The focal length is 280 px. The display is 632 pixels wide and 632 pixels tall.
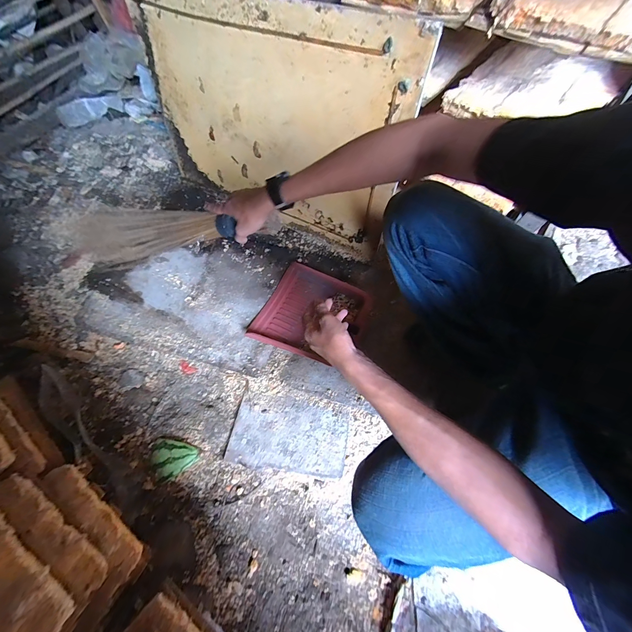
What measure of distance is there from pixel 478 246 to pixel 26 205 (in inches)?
59.54

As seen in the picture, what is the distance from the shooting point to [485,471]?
0.891ft

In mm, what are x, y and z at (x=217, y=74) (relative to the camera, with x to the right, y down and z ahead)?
(-243, -597, 701)

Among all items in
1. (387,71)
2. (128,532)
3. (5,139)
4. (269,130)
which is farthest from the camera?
(5,139)

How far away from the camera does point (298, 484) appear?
0.63 metres

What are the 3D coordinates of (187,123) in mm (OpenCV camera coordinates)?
(-395, -589, 868)

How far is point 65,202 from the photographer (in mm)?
1058

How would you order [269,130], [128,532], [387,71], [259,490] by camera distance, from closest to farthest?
[128,532] → [387,71] → [259,490] → [269,130]

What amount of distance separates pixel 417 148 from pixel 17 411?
81.4cm

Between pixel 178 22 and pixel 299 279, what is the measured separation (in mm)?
671

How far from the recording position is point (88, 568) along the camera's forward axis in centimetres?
38.1

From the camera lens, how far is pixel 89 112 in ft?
4.02

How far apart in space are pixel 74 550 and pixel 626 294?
775mm

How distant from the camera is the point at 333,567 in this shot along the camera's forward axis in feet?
1.89

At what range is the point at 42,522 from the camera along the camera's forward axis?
0.40 metres

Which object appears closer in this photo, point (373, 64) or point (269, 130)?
point (373, 64)

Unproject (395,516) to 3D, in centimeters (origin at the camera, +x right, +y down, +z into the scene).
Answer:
(8.2, 20.7, 29.3)

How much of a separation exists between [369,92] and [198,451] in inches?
33.30

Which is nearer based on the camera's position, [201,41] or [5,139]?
[201,41]

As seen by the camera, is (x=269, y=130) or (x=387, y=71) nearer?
(x=387, y=71)

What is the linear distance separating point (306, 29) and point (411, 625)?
3.669 ft

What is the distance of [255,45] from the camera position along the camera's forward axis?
609mm

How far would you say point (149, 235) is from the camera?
63.7 centimetres
